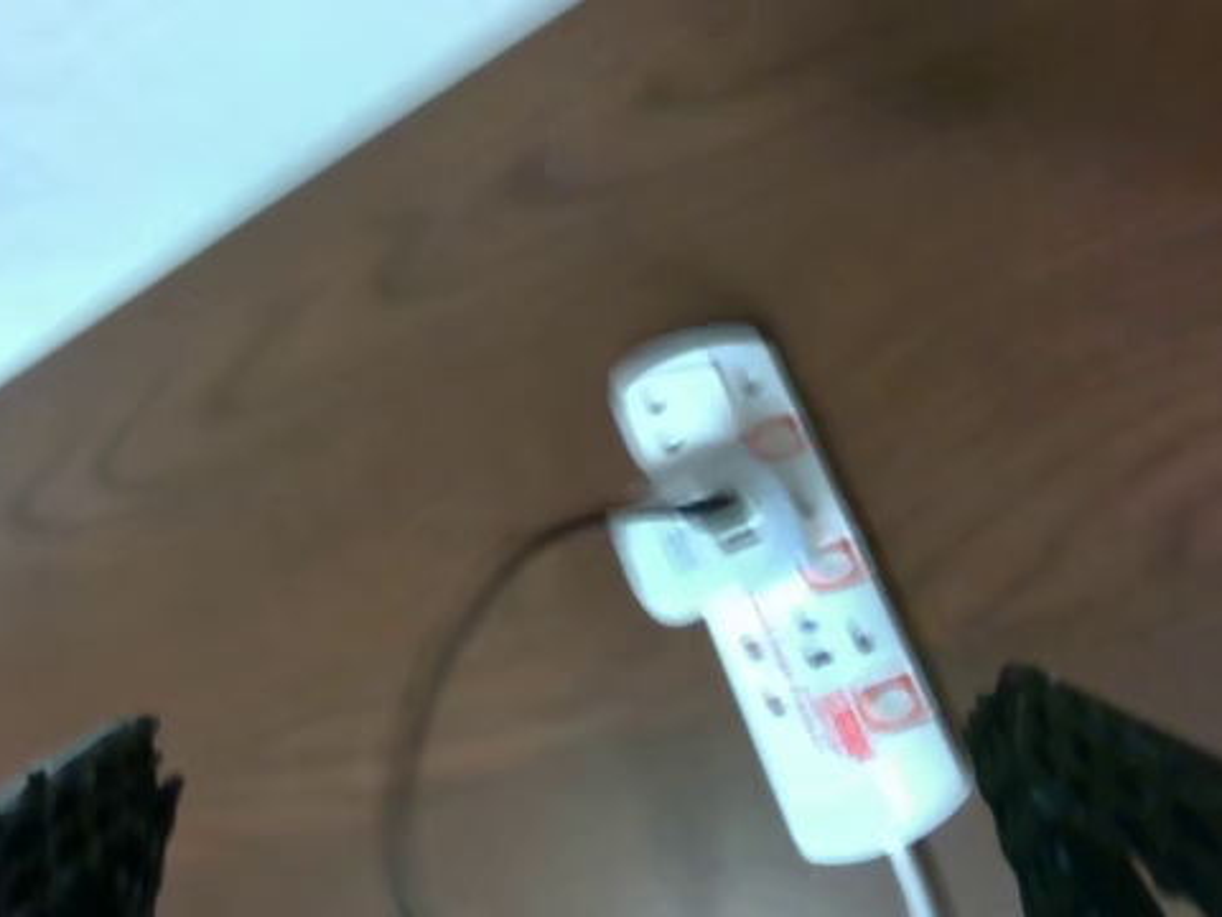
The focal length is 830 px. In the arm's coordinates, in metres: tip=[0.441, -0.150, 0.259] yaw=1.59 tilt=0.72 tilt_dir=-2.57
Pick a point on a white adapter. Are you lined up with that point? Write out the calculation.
White adapter: pixel (757, 569)
Going straight down, the gripper lands at: (808, 644)
Error right in the picture ~ -0.013 m
Error up in the picture ~ 0.028 m
Picture right, in the arm's axes = (cos(yaw), sin(yaw)) = (cos(1.59), sin(1.59)) = (-0.019, 1.000)
Picture up, in the arm's axes = (-sin(yaw), cos(yaw)) = (-1.000, -0.019)
Move = error right * picture right + error up * picture up = -0.013 * (-0.019, 1.000) + 0.028 * (-1.000, -0.019) = (-0.028, -0.014) m
Target = tip + move = (0.441, -0.150) + (-0.028, -0.014) = (0.413, -0.164) m
Distance to move = sqrt((-0.028)**2 + (-0.014)**2) = 0.031 m
Lined up (within 0.02 m)? 0.031 >= 0.02, so no
